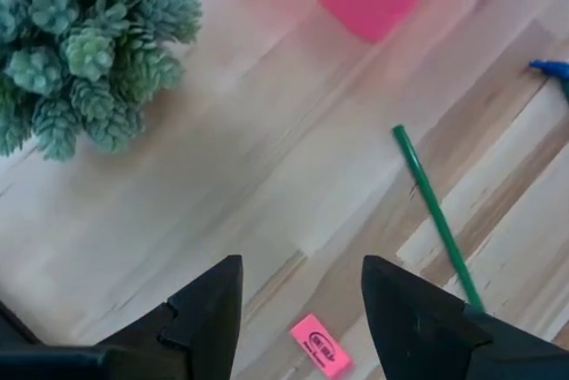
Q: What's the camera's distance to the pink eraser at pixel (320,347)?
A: ~26.7 cm
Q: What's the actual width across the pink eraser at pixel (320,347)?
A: ~2.1 cm
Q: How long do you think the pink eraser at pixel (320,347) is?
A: ~4.9 cm
